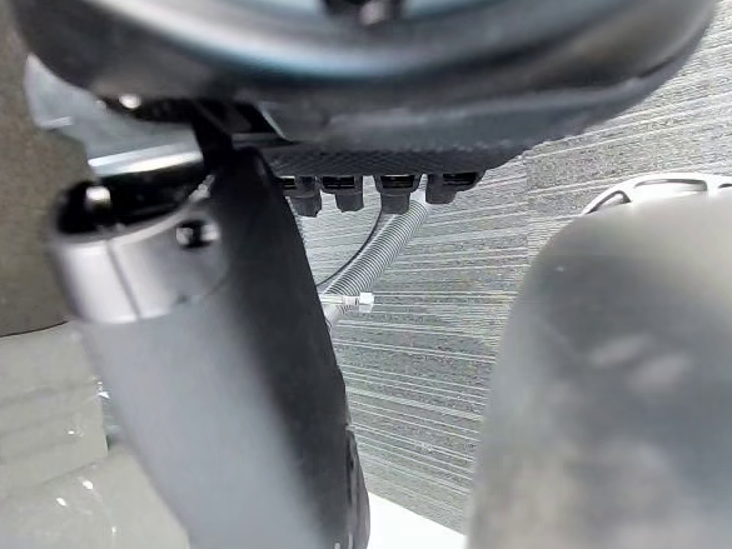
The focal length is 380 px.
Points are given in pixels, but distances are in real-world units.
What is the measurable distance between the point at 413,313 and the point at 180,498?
0.722 m

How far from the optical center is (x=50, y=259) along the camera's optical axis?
0.158 feet

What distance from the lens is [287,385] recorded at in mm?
62

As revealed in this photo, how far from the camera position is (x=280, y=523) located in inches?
2.59

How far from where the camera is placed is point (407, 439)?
81.1 cm

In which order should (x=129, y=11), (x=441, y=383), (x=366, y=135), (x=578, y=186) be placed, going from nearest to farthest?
(x=129, y=11) → (x=366, y=135) → (x=578, y=186) → (x=441, y=383)

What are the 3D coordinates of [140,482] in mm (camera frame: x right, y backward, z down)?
(-112, -187, 103)

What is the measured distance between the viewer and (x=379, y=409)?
854mm

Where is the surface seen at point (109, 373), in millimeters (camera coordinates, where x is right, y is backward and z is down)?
(-36, -53, 14)

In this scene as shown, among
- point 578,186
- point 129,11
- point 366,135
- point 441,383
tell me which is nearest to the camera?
point 129,11

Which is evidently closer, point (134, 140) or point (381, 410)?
point (134, 140)

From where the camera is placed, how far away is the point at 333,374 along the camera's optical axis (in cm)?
7.5

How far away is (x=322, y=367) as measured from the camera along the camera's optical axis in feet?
0.233

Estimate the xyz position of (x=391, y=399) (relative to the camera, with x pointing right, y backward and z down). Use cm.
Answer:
(5.4, -82.9, 27.6)

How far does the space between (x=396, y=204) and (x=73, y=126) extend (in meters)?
0.095

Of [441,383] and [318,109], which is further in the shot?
[441,383]

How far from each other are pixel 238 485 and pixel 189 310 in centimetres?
3.1

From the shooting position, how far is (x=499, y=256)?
2.125ft

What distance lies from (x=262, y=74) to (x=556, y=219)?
0.619 m

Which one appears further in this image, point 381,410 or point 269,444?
point 381,410

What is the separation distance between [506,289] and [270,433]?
0.638m

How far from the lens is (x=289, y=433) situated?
63 mm

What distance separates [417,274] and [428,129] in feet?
2.292
